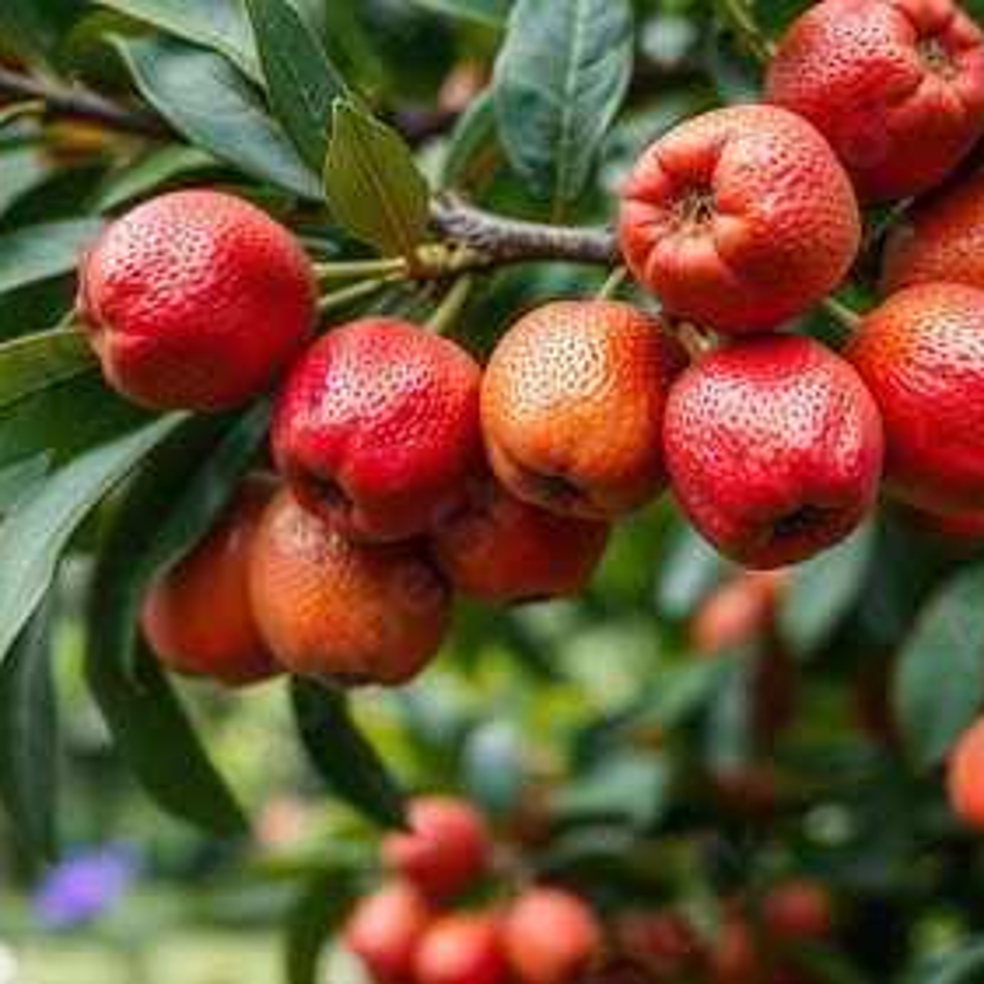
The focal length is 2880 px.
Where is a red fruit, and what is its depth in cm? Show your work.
Pixel: (772, 449)
Edges: (744, 341), (803, 558)
Size in the image = √((803 - 744)² + (558 - 341)²) = 225 px
Real size ≈ 3.6 cm
Distance = focal length × real size / size in the image = 2880 × 3.6 / 225 = 46.1 cm
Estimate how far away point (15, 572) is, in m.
0.52
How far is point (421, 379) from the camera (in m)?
0.48
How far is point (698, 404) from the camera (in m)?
0.46
